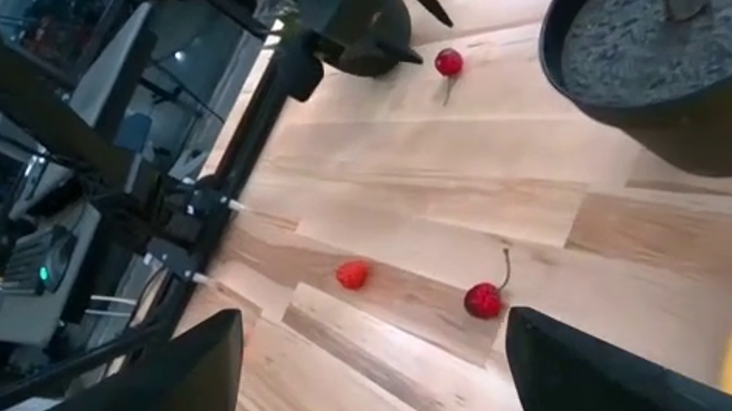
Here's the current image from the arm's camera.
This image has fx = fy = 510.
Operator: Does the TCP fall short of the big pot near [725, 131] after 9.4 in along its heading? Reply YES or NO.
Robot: NO
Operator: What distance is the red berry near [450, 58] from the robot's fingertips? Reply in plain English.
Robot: The gap between the jaw tips and the red berry near [450, 58] is about 15.1 in.
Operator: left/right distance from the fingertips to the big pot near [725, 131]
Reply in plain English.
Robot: Compared with the fingertips, the big pot near [725, 131] sits off to the side by 5.8 in right.
